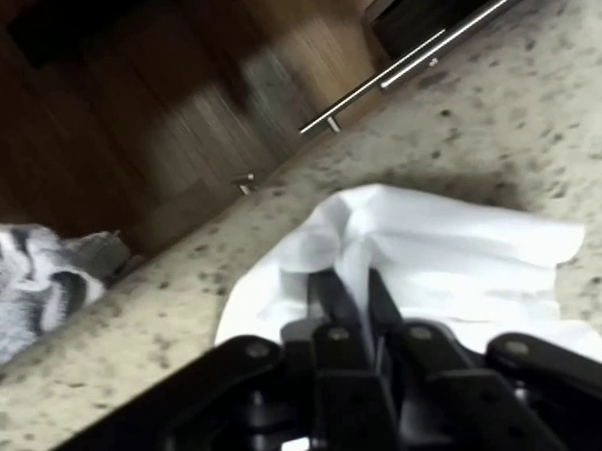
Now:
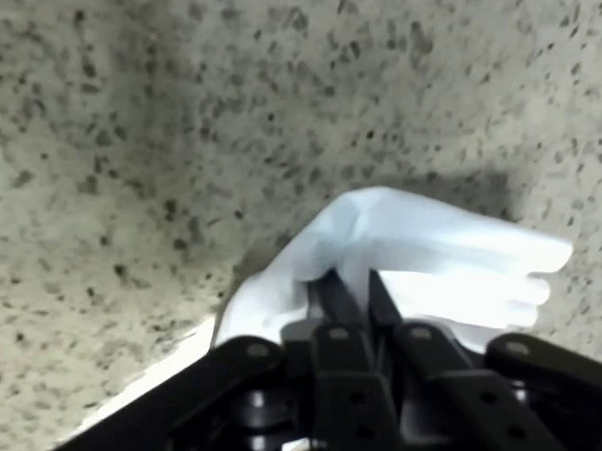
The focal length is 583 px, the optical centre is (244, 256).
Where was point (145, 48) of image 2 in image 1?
out of view
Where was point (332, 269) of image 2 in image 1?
moved
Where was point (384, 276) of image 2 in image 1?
moved
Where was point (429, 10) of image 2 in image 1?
out of view
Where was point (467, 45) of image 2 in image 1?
out of view
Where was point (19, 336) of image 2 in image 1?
out of view
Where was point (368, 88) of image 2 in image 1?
out of view
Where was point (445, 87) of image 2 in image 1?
out of view
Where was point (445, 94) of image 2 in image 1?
out of view
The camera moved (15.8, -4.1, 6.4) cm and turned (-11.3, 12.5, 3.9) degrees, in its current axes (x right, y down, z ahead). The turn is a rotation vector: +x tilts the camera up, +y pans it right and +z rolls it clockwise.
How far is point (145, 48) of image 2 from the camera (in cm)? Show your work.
Match in image 1: out of view, so can't triangulate
Estimated depth ≈ 13.9 cm
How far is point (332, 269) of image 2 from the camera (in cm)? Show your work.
Match in image 1: it moved, so can't triangulate
Estimated depth ≈ 16.7 cm
